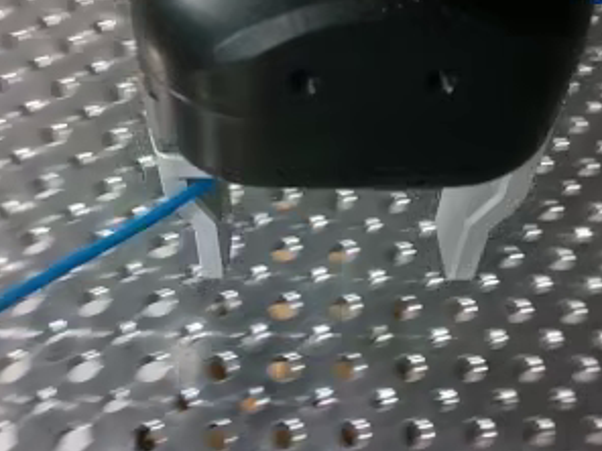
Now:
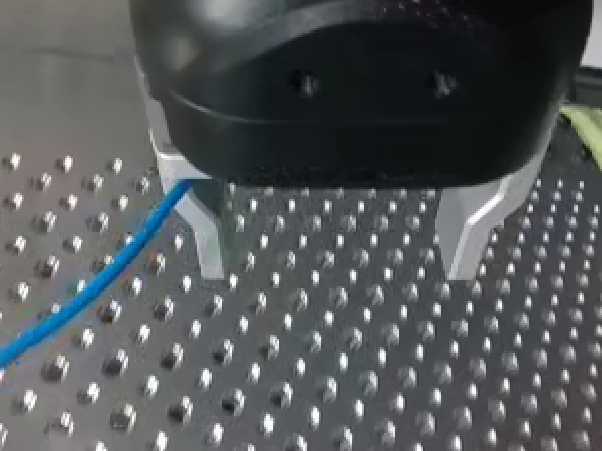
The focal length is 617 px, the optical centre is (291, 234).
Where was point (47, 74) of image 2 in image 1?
out of view
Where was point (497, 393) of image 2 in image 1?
out of view
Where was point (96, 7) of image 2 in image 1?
out of view
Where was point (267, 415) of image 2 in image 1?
out of view
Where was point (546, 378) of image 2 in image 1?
out of view
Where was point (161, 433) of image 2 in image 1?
out of view
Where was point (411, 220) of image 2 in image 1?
out of view
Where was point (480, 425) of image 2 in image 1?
out of view
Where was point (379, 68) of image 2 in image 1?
on the gripper
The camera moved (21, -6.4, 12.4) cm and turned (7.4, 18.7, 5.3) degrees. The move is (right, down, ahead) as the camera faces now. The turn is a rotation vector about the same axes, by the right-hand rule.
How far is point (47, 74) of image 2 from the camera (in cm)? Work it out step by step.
Match in image 1: out of view, so can't triangulate
Depth by eye ≈ 28.5 cm
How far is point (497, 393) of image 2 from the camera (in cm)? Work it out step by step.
Match in image 1: out of view, so can't triangulate
Depth by eye ≈ 27.9 cm
